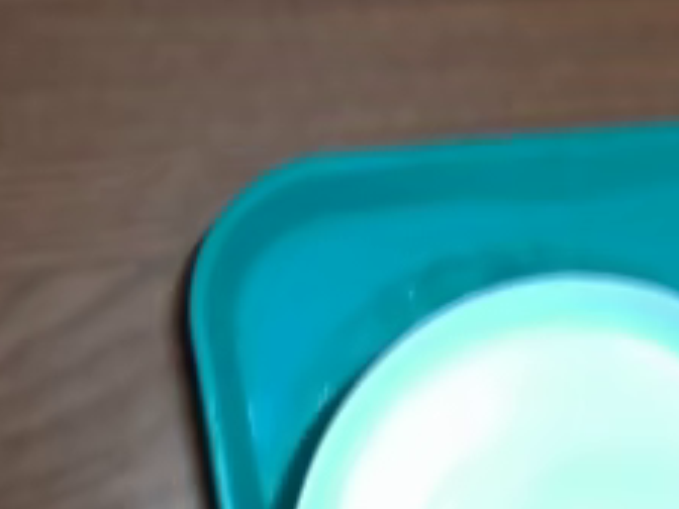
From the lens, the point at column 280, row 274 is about 11.6 inches away.
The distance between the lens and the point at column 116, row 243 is 11.4 inches.
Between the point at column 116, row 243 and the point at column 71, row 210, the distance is 0.7 inches.
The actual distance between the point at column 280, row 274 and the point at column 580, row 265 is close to 3.9 inches.
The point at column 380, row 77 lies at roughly 12.9 inches from the camera.
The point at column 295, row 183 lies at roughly 11.4 inches from the camera.
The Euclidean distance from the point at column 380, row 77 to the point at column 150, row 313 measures 4.4 inches.
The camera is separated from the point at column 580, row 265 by 12.6 inches.
